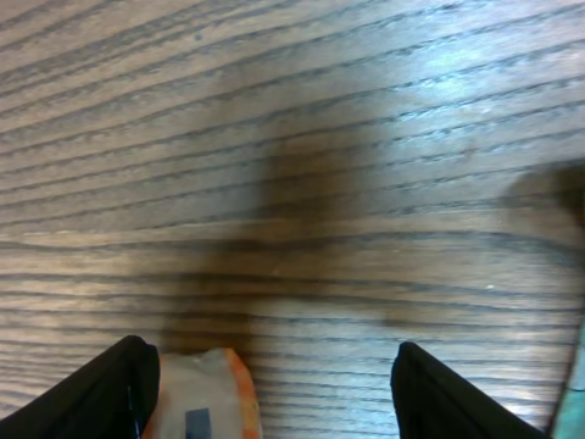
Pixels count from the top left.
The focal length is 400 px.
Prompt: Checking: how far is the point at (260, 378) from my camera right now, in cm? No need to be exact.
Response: 12 cm, roughly.

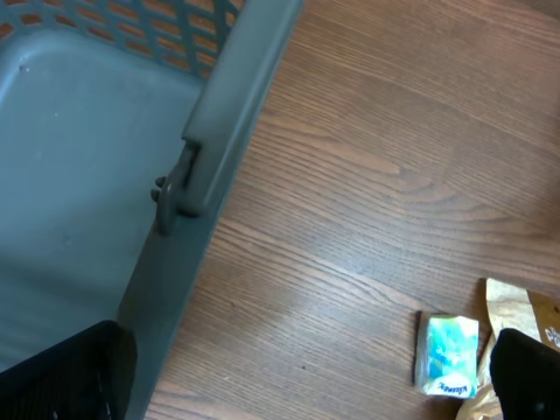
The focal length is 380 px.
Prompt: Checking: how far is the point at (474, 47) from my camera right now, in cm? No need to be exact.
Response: 42 cm, roughly.

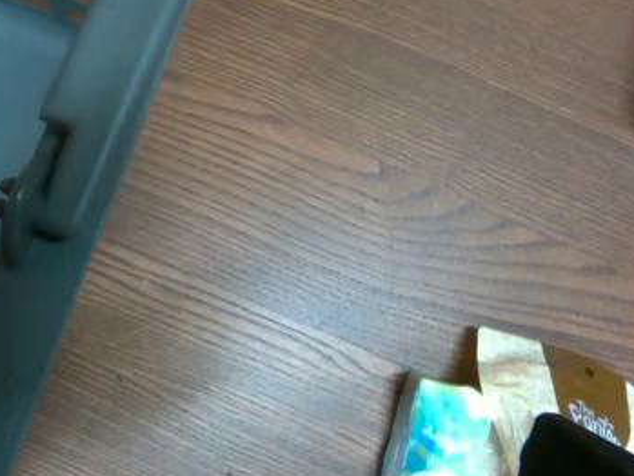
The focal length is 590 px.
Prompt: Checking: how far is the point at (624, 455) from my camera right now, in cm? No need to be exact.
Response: 8 cm, roughly.

